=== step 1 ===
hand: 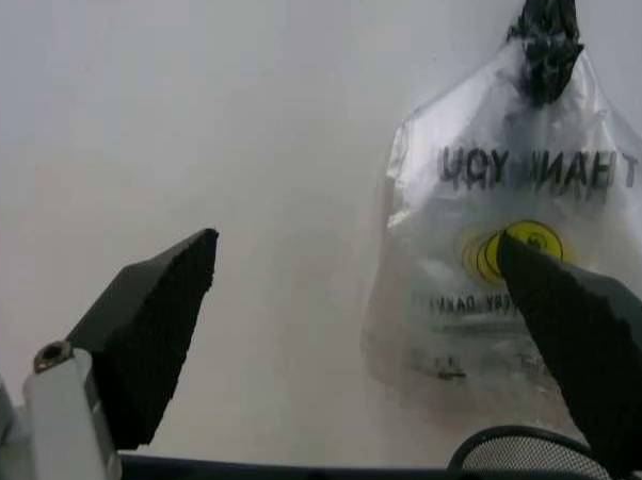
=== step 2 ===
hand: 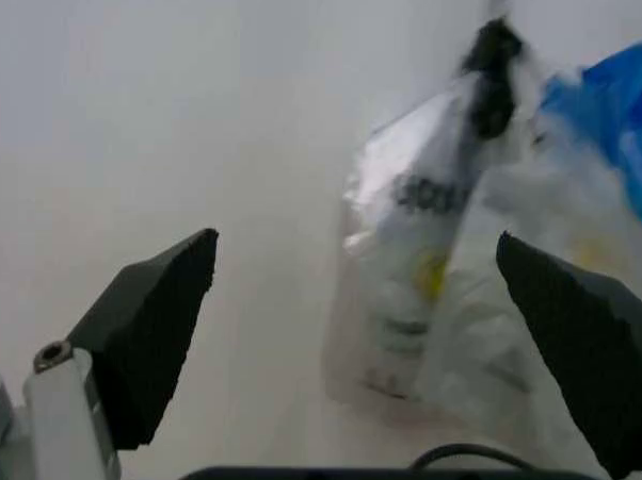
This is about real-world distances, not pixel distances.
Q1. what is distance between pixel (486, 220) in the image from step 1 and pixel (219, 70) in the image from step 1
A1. The estimated distance from pixel (219, 70) in the image from step 1 to pixel (486, 220) in the image from step 1 is 37.3 cm.

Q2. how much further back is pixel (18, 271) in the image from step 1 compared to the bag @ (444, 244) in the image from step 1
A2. The camera's distance to pixel (18, 271) in the image from step 1 is greater than its distance to the bag @ (444, 244) in the image from step 1 by 8.2 cm.

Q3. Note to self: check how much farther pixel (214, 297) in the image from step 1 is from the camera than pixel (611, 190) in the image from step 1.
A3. Subtracting the depth of pixel (611, 190) in the image from step 1 from that of pixel (214, 297) in the image from step 1 gives 14.1 cm.

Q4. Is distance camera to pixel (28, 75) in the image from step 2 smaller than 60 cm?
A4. Yep.

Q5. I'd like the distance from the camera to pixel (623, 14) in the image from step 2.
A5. From the lens, pixel (623, 14) in the image from step 2 is about 45.6 cm away.

